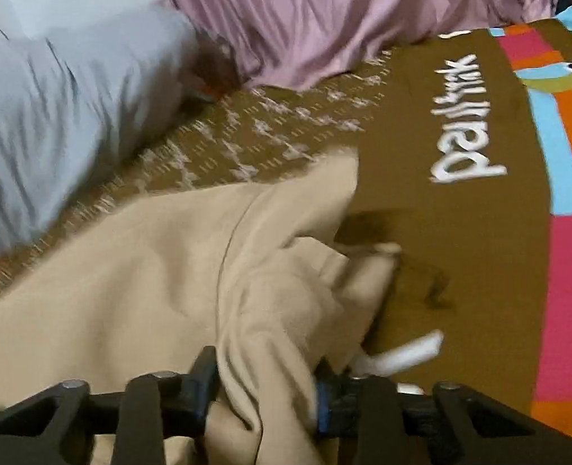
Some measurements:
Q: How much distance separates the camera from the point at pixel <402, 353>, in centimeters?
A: 20.3 cm
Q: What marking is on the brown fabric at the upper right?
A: White lettering
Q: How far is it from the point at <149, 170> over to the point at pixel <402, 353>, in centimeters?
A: 61.8 cm
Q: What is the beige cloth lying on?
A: The beige cloth is lying on a brown printed fabric with colourful parts.
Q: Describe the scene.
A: A crumpled beige cloth is bunched up near the dark gripper fingers at the bottom of the view. It rests on a brown printed fabric with white lettering and bright colours at the right edge. Blurry grey and pinkish fabrics lie in the background.
